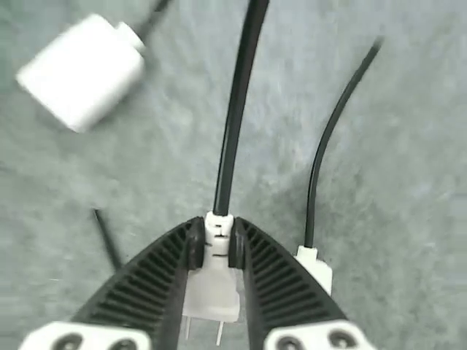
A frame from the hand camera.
If the white plug slid steadily leftward across the picture while the outlet stayed put, would their side-to-side gap shrink at first?
a. yes
b. no
Answer:
a
If the aim is to nudge the white plug so it ends up nearer the outlet, should the gripper contact the white plug on its left or right side from the camera's perspective?
a. right
b. left
Answer:
a
Compared with the white plug, does the outlet have more room between it and the photo's top edge?
a. yes
b. no
Answer:
b
